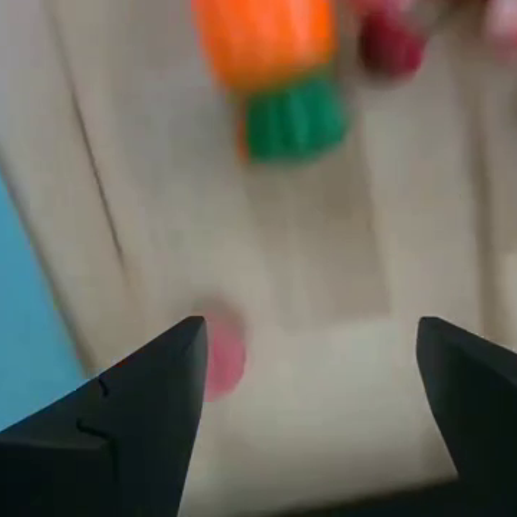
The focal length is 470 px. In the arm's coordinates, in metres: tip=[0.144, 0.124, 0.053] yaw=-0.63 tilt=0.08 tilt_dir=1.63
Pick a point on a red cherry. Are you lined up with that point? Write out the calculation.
Red cherry: pixel (392, 45)
Going straight down, the gripper lands at: (318, 257)
Offset right in the picture ≈ 0.020 m
Offset up in the picture ≈ 0.070 m
Picture right, in the arm's axes = (cos(yaw), sin(yaw)) = (cos(-0.63), sin(-0.63)) = (0.808, -0.589)
Picture up, in the arm's axes = (-sin(yaw), cos(yaw)) = (0.589, 0.808)
Move = offset right × picture right + offset up × picture up = 0.020 × (0.808, -0.589) + 0.070 × (0.589, 0.808) = (0.057, 0.045) m
Target = tip + move = (0.144, 0.124) + (0.057, 0.045) = (0.201, 0.169) m
Length of the move = √(0.057² + 0.045²) = 0.073 m
Lined up (within 0.02 m)? 0.073 ≥ 0.02, so no
